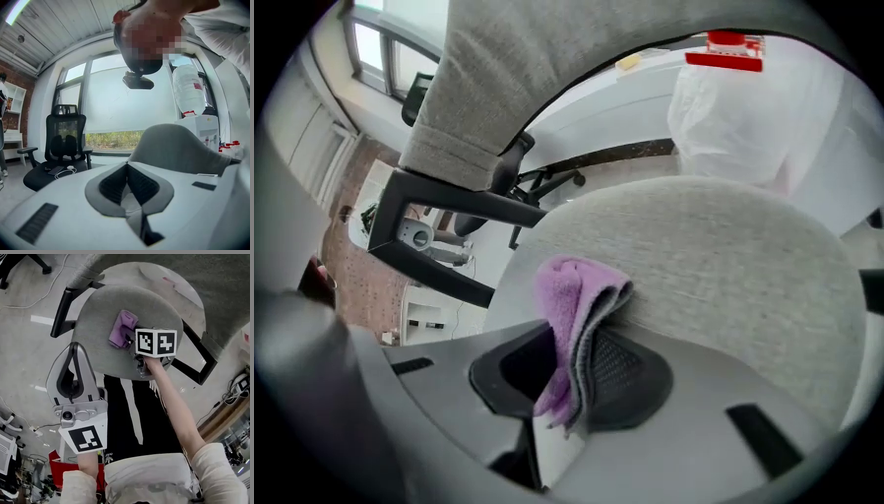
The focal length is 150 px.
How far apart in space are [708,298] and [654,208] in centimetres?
8.2

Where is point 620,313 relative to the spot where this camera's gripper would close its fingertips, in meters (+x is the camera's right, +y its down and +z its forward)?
(0.047, 0.001, 0.009)

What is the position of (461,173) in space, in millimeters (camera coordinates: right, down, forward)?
(-141, -95, 150)

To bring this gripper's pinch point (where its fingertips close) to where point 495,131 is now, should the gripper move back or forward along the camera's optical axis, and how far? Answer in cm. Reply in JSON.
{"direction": "forward", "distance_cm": 3.2}

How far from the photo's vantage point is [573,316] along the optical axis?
3.66 inches

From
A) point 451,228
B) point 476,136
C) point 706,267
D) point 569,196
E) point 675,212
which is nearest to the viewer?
point 706,267

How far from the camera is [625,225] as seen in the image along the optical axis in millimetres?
128

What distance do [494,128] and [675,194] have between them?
0.206 meters

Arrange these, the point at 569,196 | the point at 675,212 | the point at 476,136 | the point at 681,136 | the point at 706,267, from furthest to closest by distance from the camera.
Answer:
the point at 569,196 → the point at 681,136 → the point at 476,136 → the point at 675,212 → the point at 706,267

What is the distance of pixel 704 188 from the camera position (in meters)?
0.096

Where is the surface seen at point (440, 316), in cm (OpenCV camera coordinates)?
(-198.6, 101.9, 167.9)

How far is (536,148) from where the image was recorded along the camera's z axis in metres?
0.862

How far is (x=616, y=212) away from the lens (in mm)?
138

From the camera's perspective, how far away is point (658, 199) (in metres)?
0.118

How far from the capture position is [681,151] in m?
0.230

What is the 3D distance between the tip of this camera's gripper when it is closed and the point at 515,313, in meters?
0.095

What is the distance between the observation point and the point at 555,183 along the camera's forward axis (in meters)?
0.859

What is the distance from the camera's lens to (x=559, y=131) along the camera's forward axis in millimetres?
689

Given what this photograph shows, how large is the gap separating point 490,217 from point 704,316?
0.261 m

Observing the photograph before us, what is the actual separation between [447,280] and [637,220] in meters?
0.255

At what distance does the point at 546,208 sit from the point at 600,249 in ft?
3.070

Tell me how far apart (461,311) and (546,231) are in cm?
190.2

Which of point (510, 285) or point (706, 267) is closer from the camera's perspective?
point (706, 267)

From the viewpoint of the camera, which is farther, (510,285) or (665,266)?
(510,285)

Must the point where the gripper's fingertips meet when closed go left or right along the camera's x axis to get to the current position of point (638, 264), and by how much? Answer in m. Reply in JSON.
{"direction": "right", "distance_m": 0.057}

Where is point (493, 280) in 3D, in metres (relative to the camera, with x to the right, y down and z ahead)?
(-0.698, 0.286, 1.206)

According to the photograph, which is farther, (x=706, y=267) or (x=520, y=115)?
(x=520, y=115)
